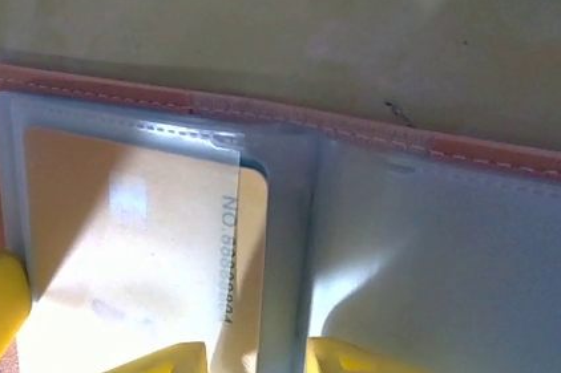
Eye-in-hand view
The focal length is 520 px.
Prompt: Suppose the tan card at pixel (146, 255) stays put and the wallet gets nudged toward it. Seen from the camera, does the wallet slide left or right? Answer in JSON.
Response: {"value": "left"}

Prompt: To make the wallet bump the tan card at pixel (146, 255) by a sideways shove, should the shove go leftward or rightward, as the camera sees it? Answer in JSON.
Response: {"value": "leftward"}

